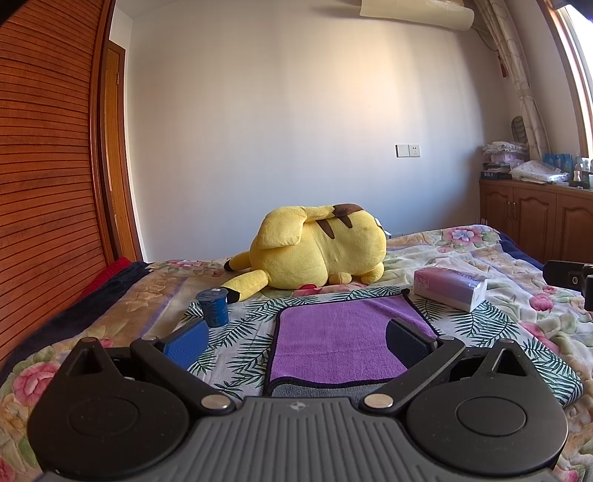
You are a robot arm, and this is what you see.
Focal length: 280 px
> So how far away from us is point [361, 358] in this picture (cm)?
about 39.6 centimetres
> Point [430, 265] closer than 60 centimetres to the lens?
no
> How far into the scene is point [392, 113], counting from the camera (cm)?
about 156.8 centimetres
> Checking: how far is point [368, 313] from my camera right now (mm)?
about 532 millimetres
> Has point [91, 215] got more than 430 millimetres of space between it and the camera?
yes
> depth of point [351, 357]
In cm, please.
about 40.3 centimetres
